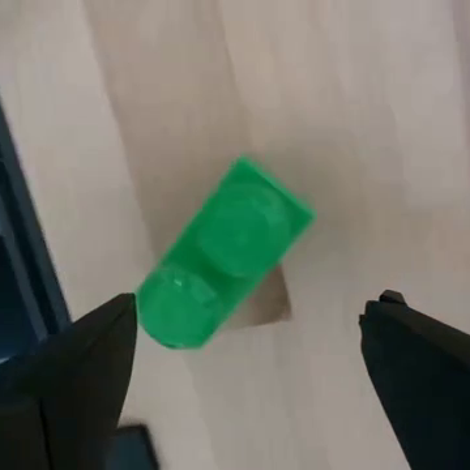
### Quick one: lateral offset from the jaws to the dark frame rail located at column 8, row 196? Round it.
Maybe 9 cm left.

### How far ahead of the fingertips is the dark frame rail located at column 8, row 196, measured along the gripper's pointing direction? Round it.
Approx. 7 cm.

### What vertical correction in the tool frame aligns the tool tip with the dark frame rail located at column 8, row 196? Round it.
Approximately 1 cm up.

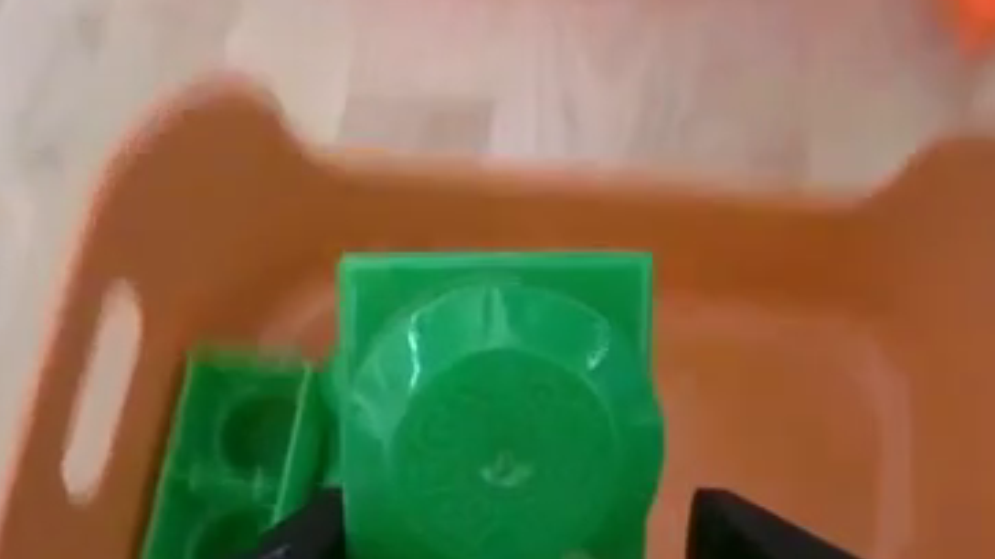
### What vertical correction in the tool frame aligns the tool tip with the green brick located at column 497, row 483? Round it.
Approximately 2 cm up.

